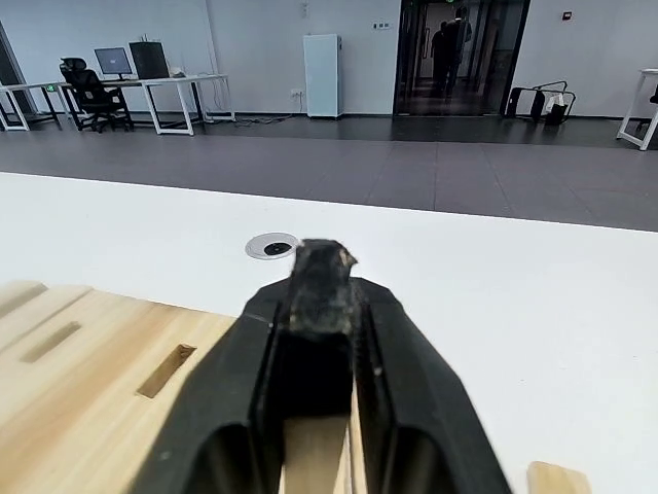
Which is at a greater distance from the camera, the spot at pixel [272, 341] or the spot at pixel [278, 215]?
The spot at pixel [278, 215].
Is the spot at pixel [515, 466] or the spot at pixel [175, 210] the nearer one?
The spot at pixel [515, 466].
How distant is the spot at pixel [600, 349] from the spot at pixel [278, 215]? Round it.
Approximately 13 inches.
From where this photo was taken, how far away is the spot at pixel [600, 349]? Round it.
Approximately 8 inches.
